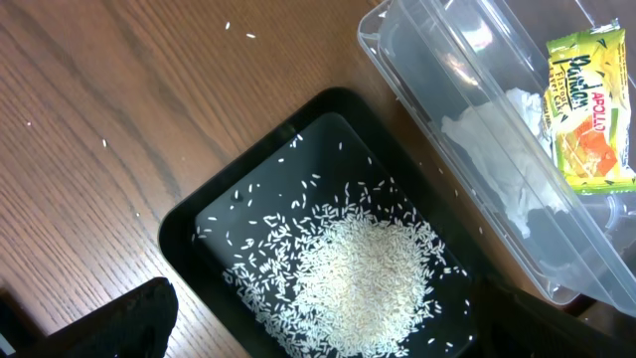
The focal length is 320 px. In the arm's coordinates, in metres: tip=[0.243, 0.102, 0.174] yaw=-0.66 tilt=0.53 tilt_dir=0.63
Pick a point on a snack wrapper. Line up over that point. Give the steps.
Snack wrapper: pixel (586, 97)
Where the gripper would land: (285, 229)
Error right in the image ≈ 0.233 m
Error up in the image ≈ 0.109 m
Image right, in the arm's axes = (cos(yaw), sin(yaw)) = (cos(-0.66), sin(-0.66)) = (0.790, -0.613)
Image up, in the arm's axes = (-sin(yaw), cos(yaw)) = (0.613, 0.790)
Move = error right × image right + error up × image up = 0.233 × (0.790, -0.613) + 0.109 × (0.613, 0.790) = (0.251, -0.057) m
Target = tip + move = (0.243, 0.102) + (0.251, -0.057) = (0.494, 0.045) m
Distance to move = √(0.251² + (-0.057)²) = 0.257 m
Lined up before moving (within 0.02 m)? 0.257 ≥ 0.02, so no
